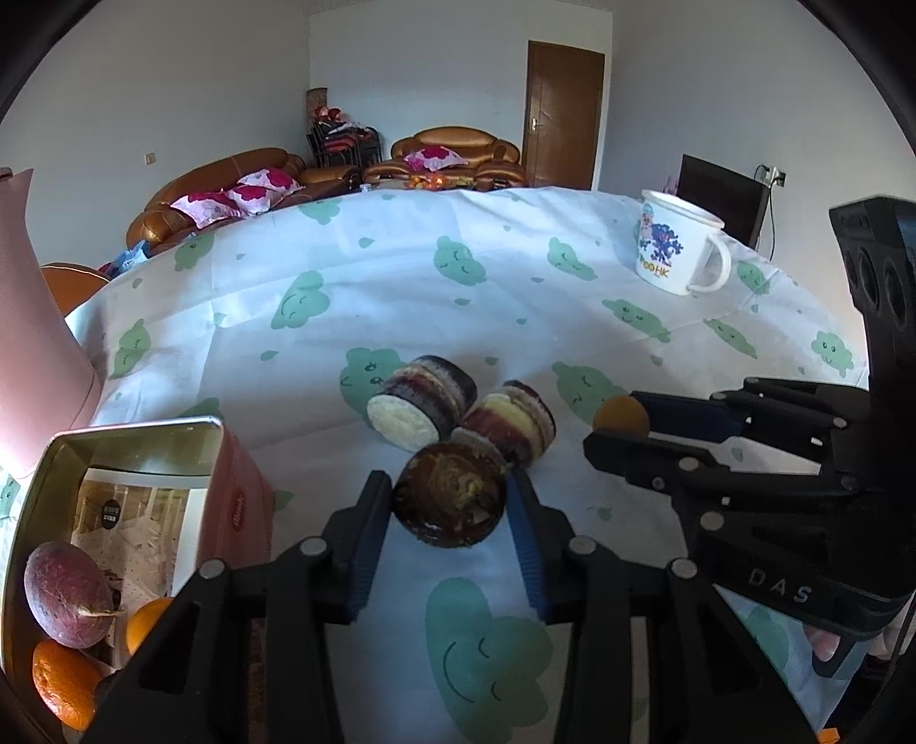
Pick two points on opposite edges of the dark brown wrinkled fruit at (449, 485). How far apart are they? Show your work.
Physical span ~ 3.9 cm
Opposite edges: (446, 548), (452, 438)
Span in pixels = sqrt((452 - 446)**2 + (548 - 438)**2) = 110 px
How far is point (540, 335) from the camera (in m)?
0.24
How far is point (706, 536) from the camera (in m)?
0.07
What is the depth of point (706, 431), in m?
0.12
